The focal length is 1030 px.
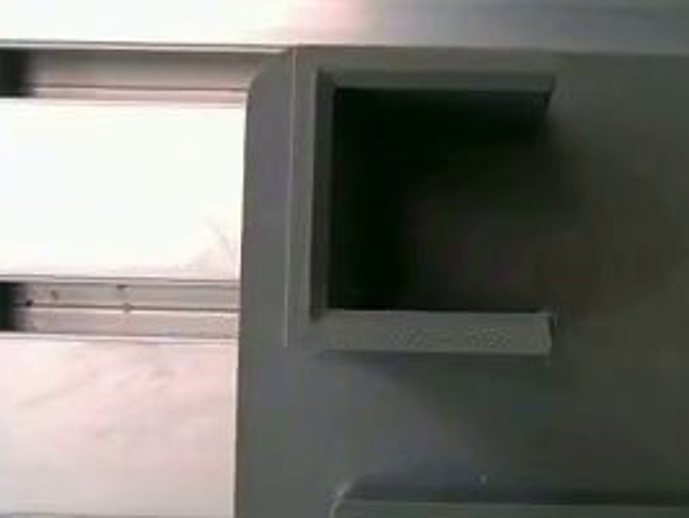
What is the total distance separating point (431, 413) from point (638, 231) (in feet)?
0.14

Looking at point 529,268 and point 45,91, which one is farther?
point 45,91

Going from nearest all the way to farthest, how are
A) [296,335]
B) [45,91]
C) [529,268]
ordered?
[296,335] < [529,268] < [45,91]

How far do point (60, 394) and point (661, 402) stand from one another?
100 mm

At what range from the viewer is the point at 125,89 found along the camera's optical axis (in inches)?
7.23

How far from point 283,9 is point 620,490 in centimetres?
9.8

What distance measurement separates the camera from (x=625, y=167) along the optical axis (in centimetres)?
16.3

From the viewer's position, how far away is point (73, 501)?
0.18 metres

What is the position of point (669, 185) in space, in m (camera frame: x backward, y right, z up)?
(-0.161, 0.053, 0.012)

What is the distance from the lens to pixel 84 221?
0.592 ft

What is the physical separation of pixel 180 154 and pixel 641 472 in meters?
0.09

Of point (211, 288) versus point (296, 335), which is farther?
point (211, 288)

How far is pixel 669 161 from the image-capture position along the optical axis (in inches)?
6.37

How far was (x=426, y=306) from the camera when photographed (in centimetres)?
16.5

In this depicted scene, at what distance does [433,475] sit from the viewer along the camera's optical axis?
6.45 inches

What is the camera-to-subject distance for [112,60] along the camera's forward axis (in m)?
0.18

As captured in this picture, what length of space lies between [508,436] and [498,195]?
0.127 ft

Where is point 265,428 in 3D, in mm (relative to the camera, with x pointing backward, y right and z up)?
(-168, -12, -27)

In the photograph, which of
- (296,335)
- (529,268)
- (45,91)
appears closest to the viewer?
(296,335)

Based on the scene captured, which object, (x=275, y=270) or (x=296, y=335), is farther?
(x=275, y=270)

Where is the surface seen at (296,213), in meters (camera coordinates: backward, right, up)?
(-0.129, -0.006, 0.006)

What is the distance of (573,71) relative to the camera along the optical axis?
0.540 feet

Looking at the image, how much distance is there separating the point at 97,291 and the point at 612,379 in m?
0.09
